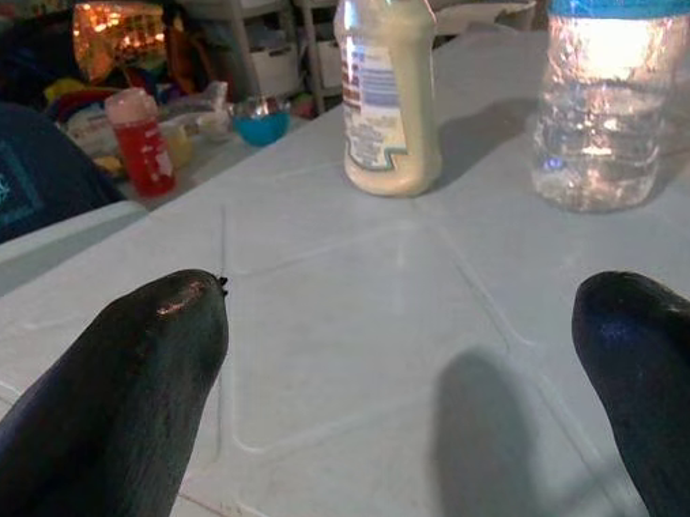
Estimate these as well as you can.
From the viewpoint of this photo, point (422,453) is 6.8 inches away.
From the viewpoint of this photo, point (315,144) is 17.2 inches away.
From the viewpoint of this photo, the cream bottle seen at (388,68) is 11.6 inches away.
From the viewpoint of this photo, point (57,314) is 10.4 inches away.
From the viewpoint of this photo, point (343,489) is 6.5 inches away.
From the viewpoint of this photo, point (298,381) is 8.1 inches away.
